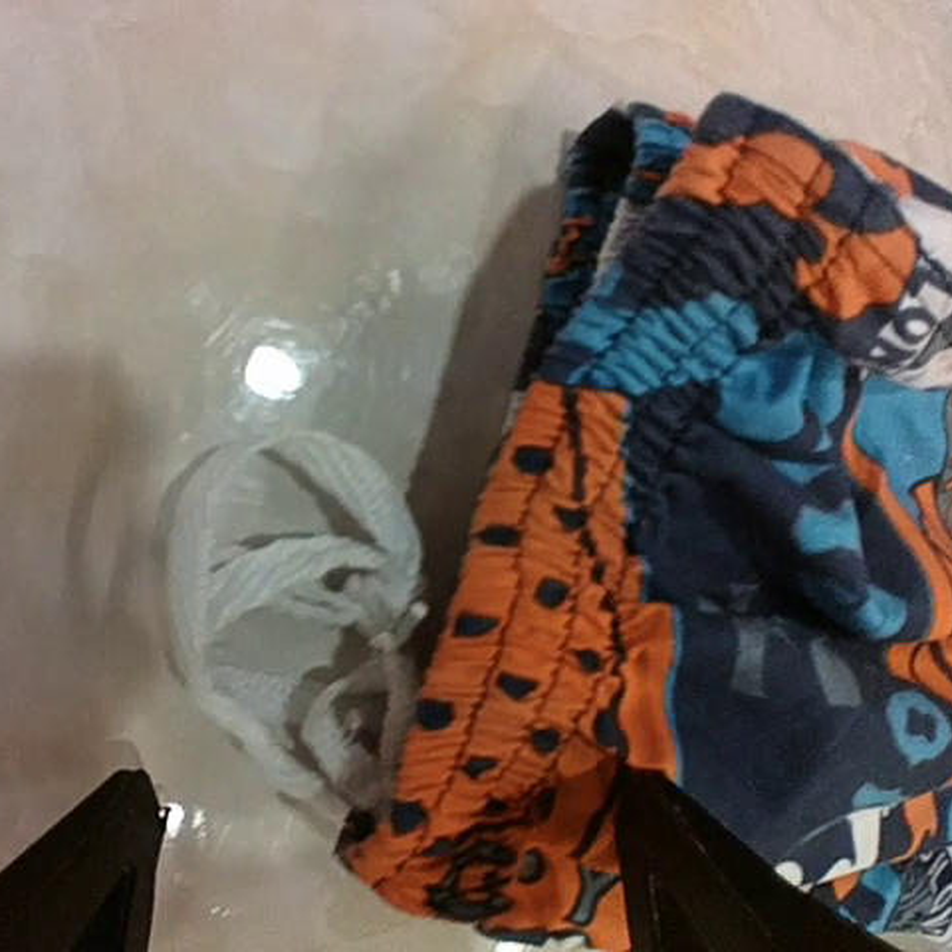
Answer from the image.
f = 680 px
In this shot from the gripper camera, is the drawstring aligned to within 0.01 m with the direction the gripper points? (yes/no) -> no
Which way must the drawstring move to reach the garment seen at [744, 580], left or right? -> right
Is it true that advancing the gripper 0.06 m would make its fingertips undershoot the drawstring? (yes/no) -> no
